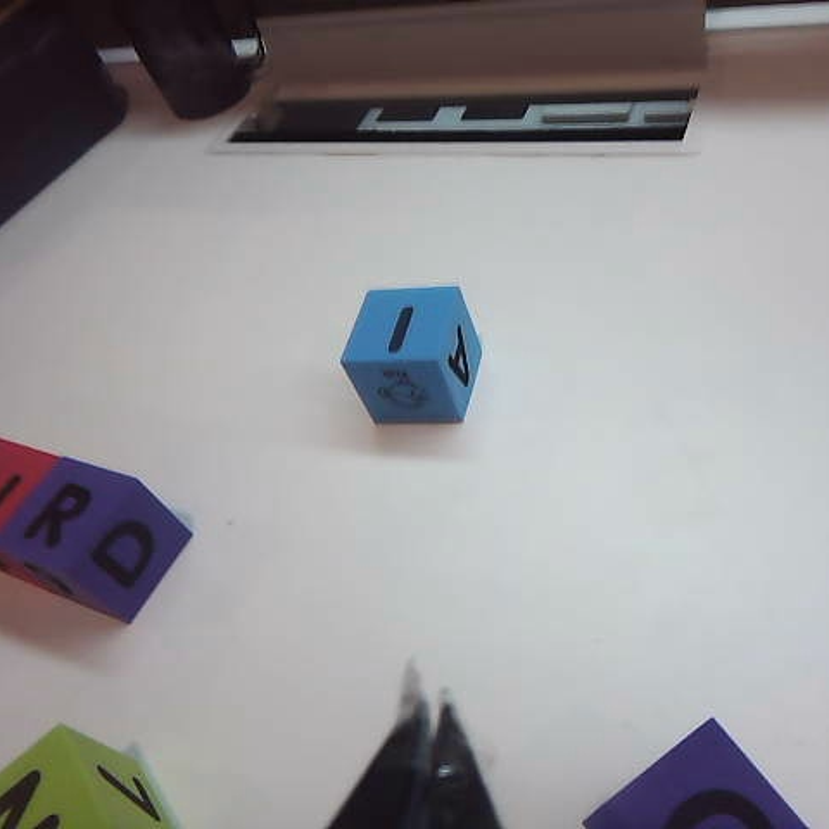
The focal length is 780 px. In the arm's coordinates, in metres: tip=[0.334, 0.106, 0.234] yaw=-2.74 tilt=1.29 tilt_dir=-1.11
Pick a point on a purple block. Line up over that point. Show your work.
Purple block: at (92, 534)
Going straight down, the gripper lands: below the picture
Gap right in the picture ≈ -0.210 m
Gap up in the picture ≈ 0.150 m
Picture right, in the arm's axes = (cos(yaw), sin(yaw)) = (cos(-2.74), sin(-2.74)) = (-0.920, -0.391)
Picture up, in the arm's axes = (-sin(yaw), cos(yaw)) = (0.391, -0.920)
Move = gap right · picture right + gap up · picture up = -0.210 · (-0.920, -0.391) + 0.150 · (0.391, -0.920) = (0.252, -0.056) m
Goal = tip + move = (0.334, 0.106) + (0.252, -0.056) = (0.586, 0.050) m
Distance to move = √(0.252² + (-0.056)²) = 0.258 m
Already lined up (within 0.02 m)? 0.258 ≥ 0.02, so no
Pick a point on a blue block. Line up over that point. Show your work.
Blue block: at (411, 358)
Going straight down, the gripper lands: below the picture
Gap right in the picture ≈ -0.073 m
Gap up in the picture ≈ 0.230 m
Picture right, in the arm's axes = (cos(yaw), sin(yaw)) = (cos(-2.74), sin(-2.74)) = (-0.920, -0.391)
Picture up, in the arm's axes = (-sin(yaw), cos(yaw)) = (0.391, -0.920)
Move = gap right · picture right + gap up · picture up = -0.073 · (-0.920, -0.391) + 0.230 · (0.391, -0.920) = (0.157, -0.183) m
Goal = tip + move = (0.334, 0.106) + (0.157, -0.183) = (0.491, -0.077) m
Distance to move = √(0.157² + (-0.183)²) = 0.241 m
Already lined up (within 0.02 m)? 0.241 ≥ 0.02, so no
